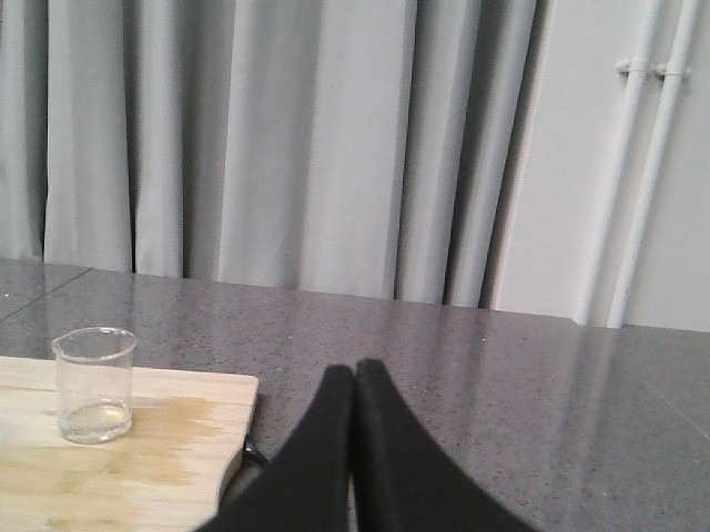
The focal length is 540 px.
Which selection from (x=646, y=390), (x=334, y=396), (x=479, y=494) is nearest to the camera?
(x=479, y=494)

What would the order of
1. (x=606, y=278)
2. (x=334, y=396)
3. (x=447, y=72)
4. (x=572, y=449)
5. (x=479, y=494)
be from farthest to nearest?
(x=606, y=278), (x=447, y=72), (x=572, y=449), (x=334, y=396), (x=479, y=494)

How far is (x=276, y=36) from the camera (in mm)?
695

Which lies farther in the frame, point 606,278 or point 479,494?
point 606,278

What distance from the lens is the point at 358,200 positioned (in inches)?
29.58

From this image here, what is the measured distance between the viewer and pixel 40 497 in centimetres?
29.8

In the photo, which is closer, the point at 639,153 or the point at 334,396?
the point at 334,396

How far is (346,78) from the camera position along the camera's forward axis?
0.716 meters

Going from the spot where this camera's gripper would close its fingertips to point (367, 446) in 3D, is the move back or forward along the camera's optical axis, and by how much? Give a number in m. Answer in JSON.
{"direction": "back", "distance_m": 0.031}

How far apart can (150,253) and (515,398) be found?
0.518 meters

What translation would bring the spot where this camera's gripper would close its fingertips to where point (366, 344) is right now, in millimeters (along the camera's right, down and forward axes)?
(8, 69, 492)

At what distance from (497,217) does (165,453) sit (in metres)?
0.568

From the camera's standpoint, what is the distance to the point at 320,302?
73.3cm

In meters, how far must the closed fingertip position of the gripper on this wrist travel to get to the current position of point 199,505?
0.234

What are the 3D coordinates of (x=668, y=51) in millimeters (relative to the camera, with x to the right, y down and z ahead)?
(396, -260, 702)

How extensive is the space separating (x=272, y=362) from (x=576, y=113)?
51.1cm

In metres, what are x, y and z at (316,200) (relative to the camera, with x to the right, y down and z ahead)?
(-0.060, -0.077, 0.764)

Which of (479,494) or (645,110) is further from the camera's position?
(645,110)

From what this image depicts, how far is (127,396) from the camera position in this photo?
1.173 feet

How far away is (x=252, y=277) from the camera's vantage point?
771 millimetres

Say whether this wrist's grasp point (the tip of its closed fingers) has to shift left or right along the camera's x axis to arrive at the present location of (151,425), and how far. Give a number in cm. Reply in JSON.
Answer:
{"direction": "left", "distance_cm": 14.4}

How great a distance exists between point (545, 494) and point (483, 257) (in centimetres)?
43.3

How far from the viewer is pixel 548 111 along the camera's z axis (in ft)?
2.374

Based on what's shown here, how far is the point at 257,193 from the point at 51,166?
27.0cm

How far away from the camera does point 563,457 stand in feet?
1.412

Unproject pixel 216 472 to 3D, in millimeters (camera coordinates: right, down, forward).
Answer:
(-87, 134, 334)

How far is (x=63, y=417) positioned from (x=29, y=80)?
52.6 cm
